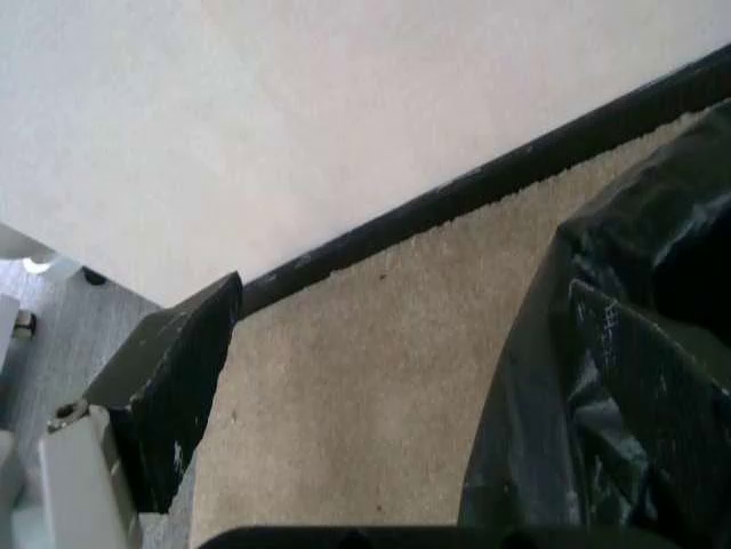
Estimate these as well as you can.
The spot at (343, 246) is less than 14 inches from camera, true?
no

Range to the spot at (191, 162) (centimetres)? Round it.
Roughly 38 centimetres from the viewpoint.

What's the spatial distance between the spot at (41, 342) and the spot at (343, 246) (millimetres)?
They're about 886 millimetres apart.

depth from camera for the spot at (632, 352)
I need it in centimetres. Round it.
Looks like 9 centimetres.

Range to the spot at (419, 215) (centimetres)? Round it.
About 47 centimetres from the camera.

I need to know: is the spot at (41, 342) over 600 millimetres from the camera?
yes

